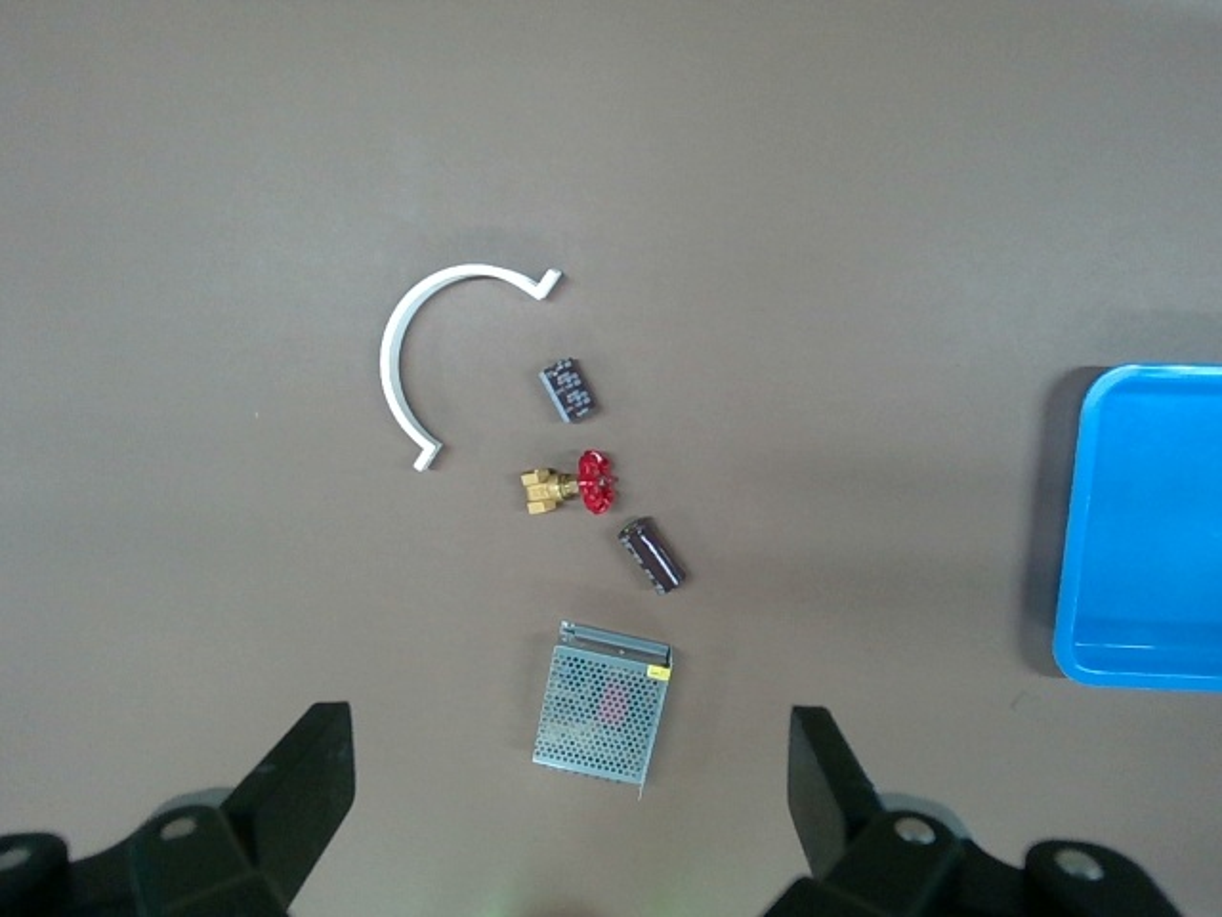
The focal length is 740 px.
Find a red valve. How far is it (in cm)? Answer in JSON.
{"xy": [596, 478], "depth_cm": 58.5}
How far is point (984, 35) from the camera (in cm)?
56.4
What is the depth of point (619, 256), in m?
0.602
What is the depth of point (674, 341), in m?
0.611
